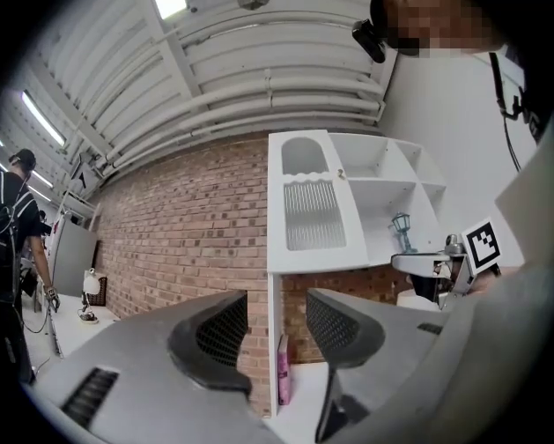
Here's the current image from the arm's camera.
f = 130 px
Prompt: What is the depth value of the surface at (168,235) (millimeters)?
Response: Approx. 815 millimetres

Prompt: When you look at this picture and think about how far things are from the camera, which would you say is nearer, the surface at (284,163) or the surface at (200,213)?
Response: The surface at (284,163)

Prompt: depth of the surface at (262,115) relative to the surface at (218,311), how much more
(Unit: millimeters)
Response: Approx. 950 millimetres

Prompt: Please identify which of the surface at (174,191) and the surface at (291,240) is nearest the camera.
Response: The surface at (291,240)

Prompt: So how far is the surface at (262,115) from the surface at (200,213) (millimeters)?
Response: Approx. 1018 millimetres

